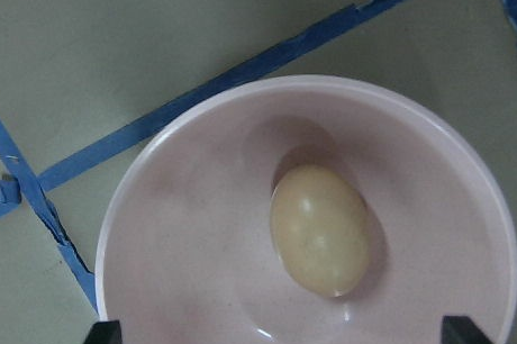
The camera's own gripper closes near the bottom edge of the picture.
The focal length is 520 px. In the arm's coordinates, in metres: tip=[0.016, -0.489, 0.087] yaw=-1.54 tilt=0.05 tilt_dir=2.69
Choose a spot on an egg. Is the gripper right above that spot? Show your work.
Egg: pixel (319, 236)
Going straight down, the gripper lands at: (267, 242)
Offset right in the image ≈ 0.020 m
Offset up in the image ≈ 0.012 m
Image right, in the arm's axes = (cos(yaw), sin(yaw)) = (cos(-1.54), sin(-1.54)) = (0.031, -1.000)
Image up, in the arm's axes = (-sin(yaw), cos(yaw)) = (1.000, 0.031)
Move = offset right * image right + offset up * image up = 0.020 * (0.031, -1.000) + 0.012 * (1.000, 0.031) = (0.013, -0.020) m
Goal = tip + move = (0.016, -0.489) + (0.013, -0.020) = (0.029, -0.509) m
Distance to move = sqrt(0.013^2 + (-0.020)^2) = 0.024 m
Lined up (within 0.02 m)? 0.024 >= 0.02, so no
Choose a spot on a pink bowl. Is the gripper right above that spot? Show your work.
Pink bowl: pixel (225, 335)
Going straight down, the gripper lands at: (267, 242)
Offset right in the image ≈ -0.020 m
Offset up in the image ≈ -0.039 m
Image right, in the arm's axes = (cos(yaw), sin(yaw)) = (cos(-1.54), sin(-1.54)) = (0.031, -1.000)
Image up, in the arm's axes = (-sin(yaw), cos(yaw)) = (1.000, 0.031)
Move = offset right * image right + offset up * image up = -0.020 * (0.031, -1.000) + (-0.039) * (1.000, 0.031) = (-0.040, 0.019) m
Goal = tip + move = (0.016, -0.489) + (-0.040, 0.019) = (-0.024, -0.470) m
Distance to move = sqrt((-0.040)^2 + 0.019^2) = 0.044 m
Lined up (within 0.02 m)? 0.044 >= 0.02, so no
